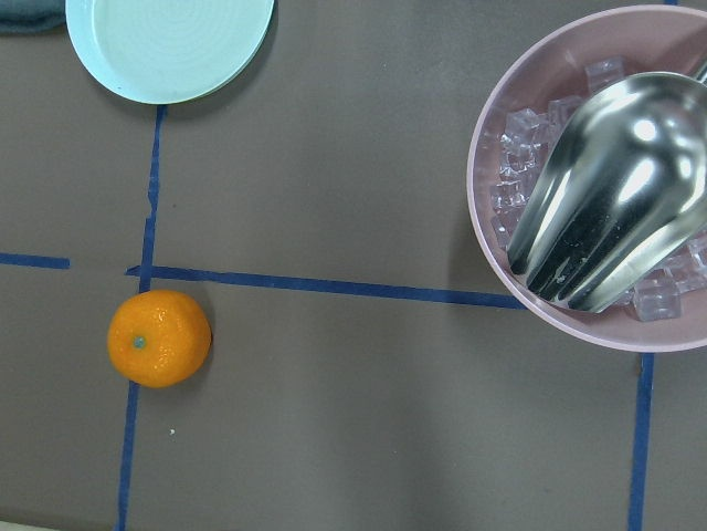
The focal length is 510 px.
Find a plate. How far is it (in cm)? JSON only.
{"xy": [150, 50], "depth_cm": 44.2}
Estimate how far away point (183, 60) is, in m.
0.437
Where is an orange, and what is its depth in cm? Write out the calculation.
Pixel: (158, 331)
Opposite edges: (159, 290), (159, 386)
Apparent size = 386 - 290 = 96 px
True size ~ 7.3 cm
Depth = focal length * true size / apparent size = 510 * 7.3 / 96 = 38.8 cm
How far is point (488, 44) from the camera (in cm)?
40.3
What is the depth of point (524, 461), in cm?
38.7
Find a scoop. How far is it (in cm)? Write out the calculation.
Pixel: (620, 196)
Opposite edges: (568, 307), (685, 75)
Apparent size = sqrt((685 - 568)**2 + (307 - 75)**2) = 260 px
True size ~ 14.8 cm
Depth = focal length * true size / apparent size = 510 * 14.8 / 260 = 29.0 cm
